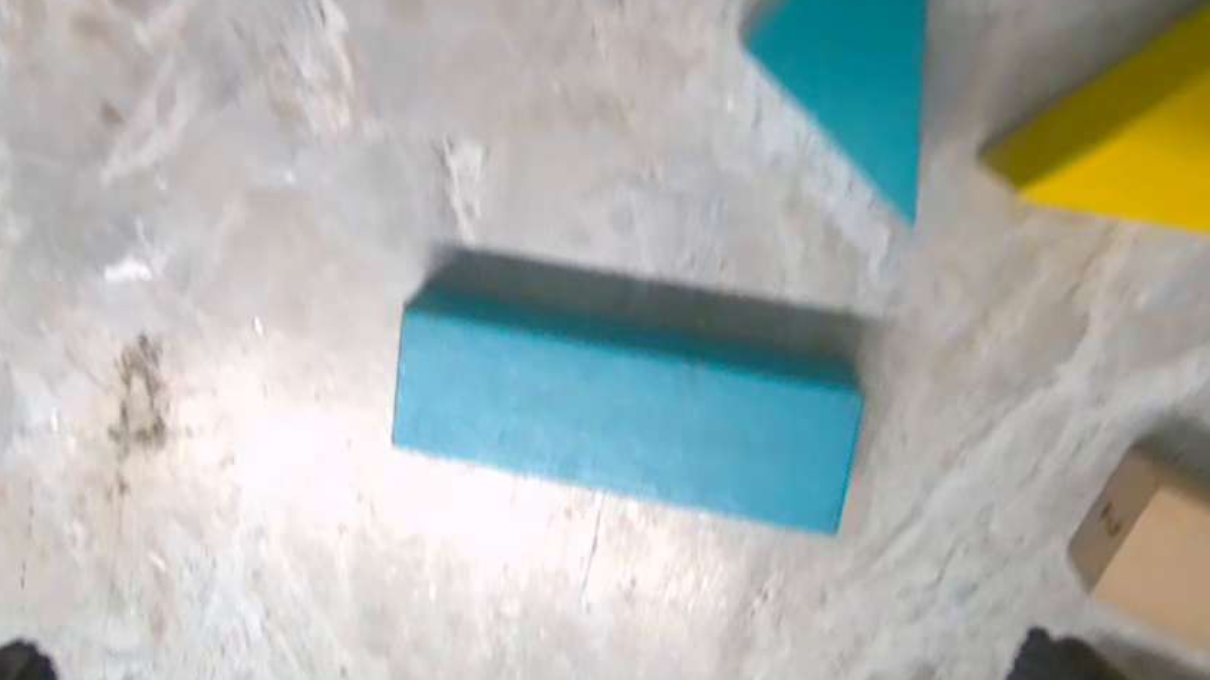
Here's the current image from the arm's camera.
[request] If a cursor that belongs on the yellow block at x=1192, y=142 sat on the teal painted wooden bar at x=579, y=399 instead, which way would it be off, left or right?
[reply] left
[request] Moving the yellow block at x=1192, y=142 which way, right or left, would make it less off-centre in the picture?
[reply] left
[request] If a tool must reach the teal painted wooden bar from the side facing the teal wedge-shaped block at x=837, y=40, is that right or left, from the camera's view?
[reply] right
